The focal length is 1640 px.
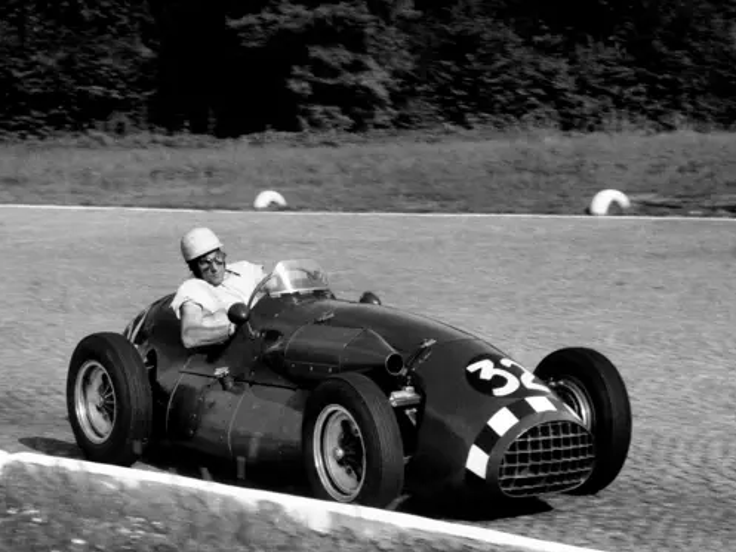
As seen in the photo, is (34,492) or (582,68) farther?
(582,68)

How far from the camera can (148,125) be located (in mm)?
37102

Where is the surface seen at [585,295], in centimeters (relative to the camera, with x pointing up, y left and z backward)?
(-15, -171, -1290)

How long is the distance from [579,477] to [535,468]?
0.28 meters

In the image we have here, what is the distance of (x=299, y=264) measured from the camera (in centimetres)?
733

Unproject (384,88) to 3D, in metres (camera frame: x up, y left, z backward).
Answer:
(4.08, -0.35, -35.68)

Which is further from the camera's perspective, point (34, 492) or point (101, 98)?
point (101, 98)

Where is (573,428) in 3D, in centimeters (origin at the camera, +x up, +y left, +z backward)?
(-59, -80, -638)

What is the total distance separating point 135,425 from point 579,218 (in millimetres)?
10397

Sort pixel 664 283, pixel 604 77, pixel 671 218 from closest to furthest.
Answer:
pixel 664 283 → pixel 671 218 → pixel 604 77

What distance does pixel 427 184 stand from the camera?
21622mm

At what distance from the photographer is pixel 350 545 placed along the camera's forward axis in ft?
18.4

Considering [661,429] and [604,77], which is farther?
[604,77]

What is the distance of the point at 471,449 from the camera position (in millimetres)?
6161

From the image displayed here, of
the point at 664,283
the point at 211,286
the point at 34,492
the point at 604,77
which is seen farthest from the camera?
the point at 604,77

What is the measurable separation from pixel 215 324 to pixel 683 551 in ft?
7.78

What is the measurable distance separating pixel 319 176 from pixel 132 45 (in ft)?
52.9

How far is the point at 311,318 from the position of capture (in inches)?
275

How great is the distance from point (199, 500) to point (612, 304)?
22.7 ft

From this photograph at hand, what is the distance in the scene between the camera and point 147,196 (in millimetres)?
22024

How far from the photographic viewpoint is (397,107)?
35797 millimetres

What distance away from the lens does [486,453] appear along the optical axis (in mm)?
6125

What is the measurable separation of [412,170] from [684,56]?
39.4 ft
